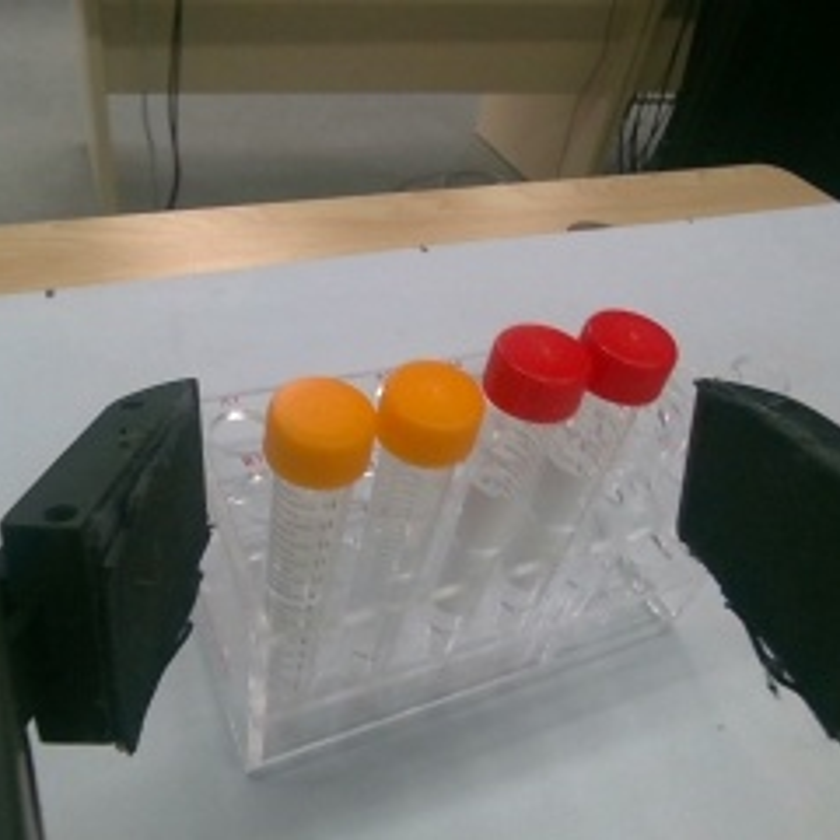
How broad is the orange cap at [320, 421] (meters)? That'd be about 0.020 m.
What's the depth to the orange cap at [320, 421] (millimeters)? Around 142 mm.
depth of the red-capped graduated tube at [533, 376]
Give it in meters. Approximately 0.151 m.
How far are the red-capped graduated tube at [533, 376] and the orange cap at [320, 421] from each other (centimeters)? Roughly 4.4 cm.
